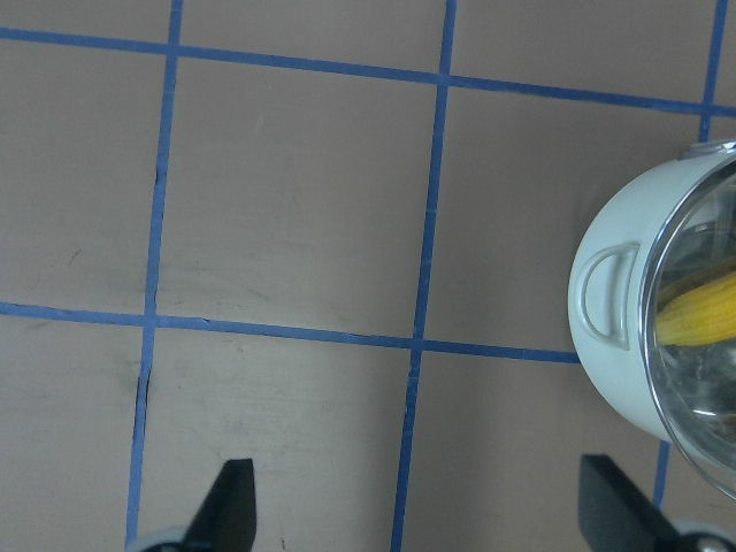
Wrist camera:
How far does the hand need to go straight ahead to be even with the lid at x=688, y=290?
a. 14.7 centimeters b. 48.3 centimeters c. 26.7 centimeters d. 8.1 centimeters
c
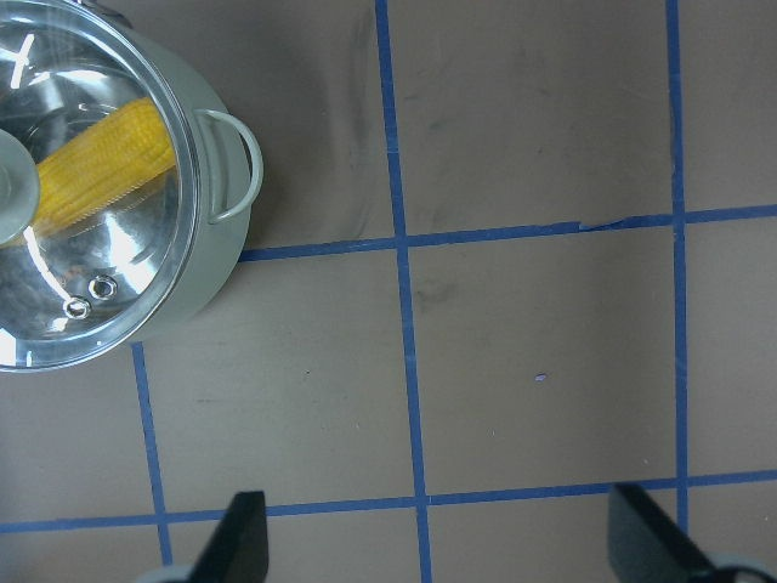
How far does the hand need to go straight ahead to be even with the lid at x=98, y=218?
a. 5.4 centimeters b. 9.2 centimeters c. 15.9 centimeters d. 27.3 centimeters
d
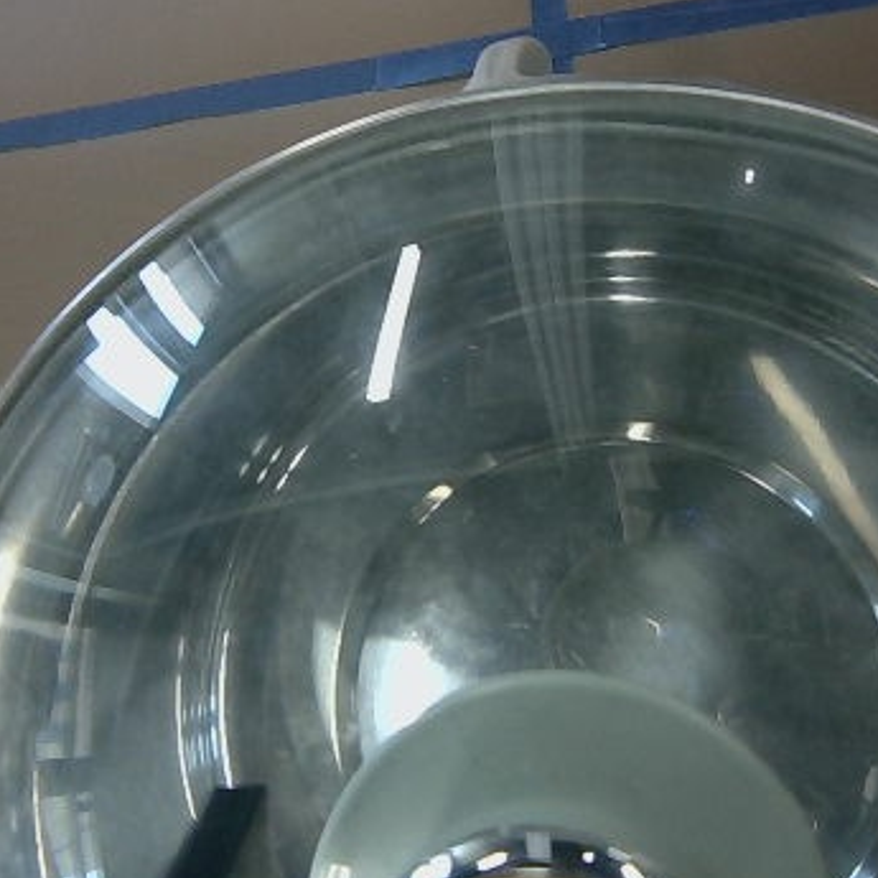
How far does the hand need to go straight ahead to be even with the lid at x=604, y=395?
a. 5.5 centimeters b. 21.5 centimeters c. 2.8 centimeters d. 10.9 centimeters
d
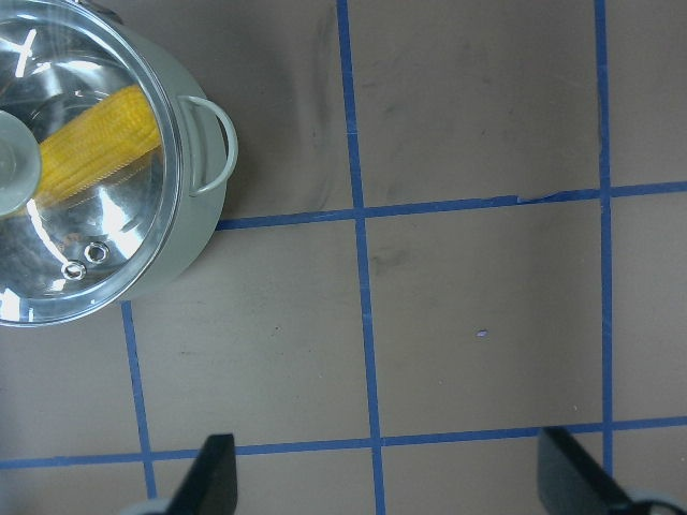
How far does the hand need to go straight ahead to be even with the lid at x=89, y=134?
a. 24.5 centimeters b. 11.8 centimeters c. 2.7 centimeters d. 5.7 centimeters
a
